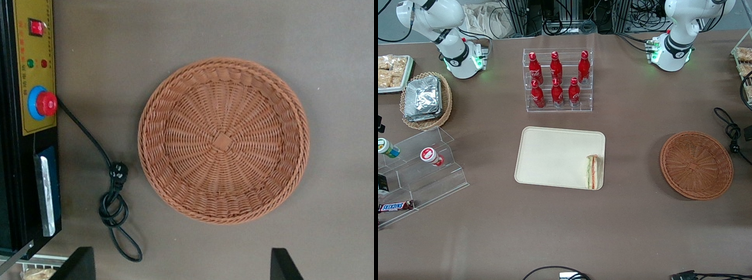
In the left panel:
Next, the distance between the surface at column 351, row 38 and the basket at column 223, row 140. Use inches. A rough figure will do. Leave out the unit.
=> 11
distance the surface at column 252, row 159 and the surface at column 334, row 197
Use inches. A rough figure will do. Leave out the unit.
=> 7
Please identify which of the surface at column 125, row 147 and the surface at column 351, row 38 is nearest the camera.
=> surface at column 351, row 38
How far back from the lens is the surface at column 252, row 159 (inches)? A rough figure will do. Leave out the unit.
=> 21
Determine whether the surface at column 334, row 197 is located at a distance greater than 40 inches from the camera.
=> no
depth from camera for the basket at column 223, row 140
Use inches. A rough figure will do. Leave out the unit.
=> 21
